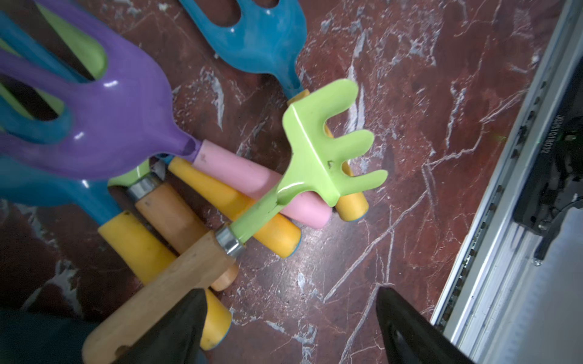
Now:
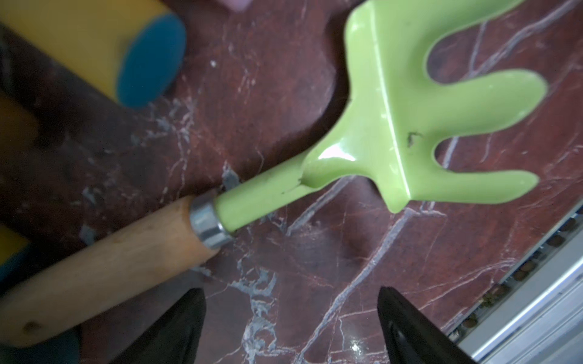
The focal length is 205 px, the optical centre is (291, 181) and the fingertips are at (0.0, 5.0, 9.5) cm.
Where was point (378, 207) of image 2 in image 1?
[364, 283]
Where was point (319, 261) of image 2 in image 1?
[338, 317]
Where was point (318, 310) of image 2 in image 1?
[338, 351]
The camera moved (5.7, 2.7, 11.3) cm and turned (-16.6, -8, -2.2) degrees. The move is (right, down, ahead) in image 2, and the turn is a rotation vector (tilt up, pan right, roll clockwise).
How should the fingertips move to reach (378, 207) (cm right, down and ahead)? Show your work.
Match in image 1: (364, 283)
Lens distortion: small, but non-square pixels can throw off triangulation
Depth by eye ≈ 9.6 cm
Right of the camera = (x − centre x) × depth ÷ focal length = (378 − 291) × 9.6 ÷ 205 = 4.1 cm
Down from the camera = (y − centre y) × depth ÷ focal length = (207 − 181) × 9.6 ÷ 205 = 1.2 cm
From the fingertips = (right, down, depth) − fingertips = (4.1, 1.2, 9.6) − (0.0, 5.0, 9.5) = (4.1, -3.8, 0.1) cm
Between the fingers? no
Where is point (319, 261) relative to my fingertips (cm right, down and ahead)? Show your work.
Match in image 1: (338, 317)
Lens distortion: small
With the camera's turn undone = (338, 317) rotated by (16.6, 8, 2.2) degrees = (357, 249)
Parallax in x = 357 − 319 = 38 px
Pixels from centre = 357 − 291 = 66 px
Depth = (focal length × move right − pixels from centre × move ahead) ÷ parallax = (205 × 5.7 − 66 × 11.3) ÷ 38 = (1168.5 − 745.8) ÷ 38 = 422.7 ÷ 38 = 11.1 cm
Right of the camera ≈ 1.6 cm
Down from the camera ≈ 4.1 cm
From the fingertips = (right, down, depth) − fingertips = (1.6, 4.1, 11.1) − (0.0, 5.0, 9.5) = (1.6, -0.9, 1.6) cm
Between the fingers? no
